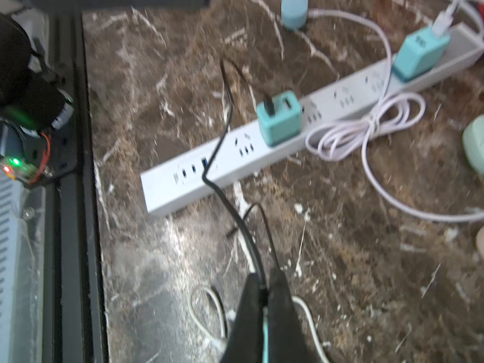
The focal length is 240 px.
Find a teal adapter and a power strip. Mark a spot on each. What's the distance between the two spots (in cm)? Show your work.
Teal adapter: at (279, 126), depth ~ 23.1 cm
Power strip: at (173, 184), depth ~ 26.0 cm
Gap in the image plane ~ 12.5 cm
Depth gap = 26.0 - 23.1 = 2.9 cm
Total distance = sqrt(gap in the image plane**2 + depth gap**2) = sqrt(12.5**2 + 2.9**2) = 12.8 cm
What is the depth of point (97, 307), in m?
0.25
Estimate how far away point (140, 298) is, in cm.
24.6
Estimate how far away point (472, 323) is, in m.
0.21
